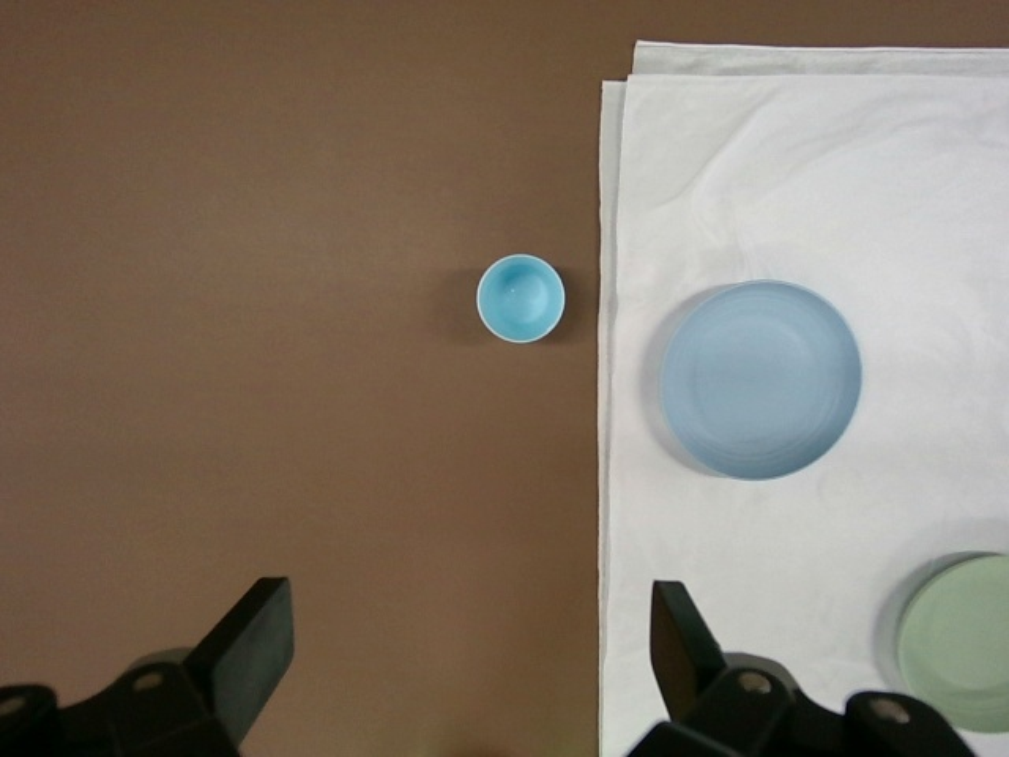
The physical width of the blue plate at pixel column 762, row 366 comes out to 20.0 cm.
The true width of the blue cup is 8.2 cm.
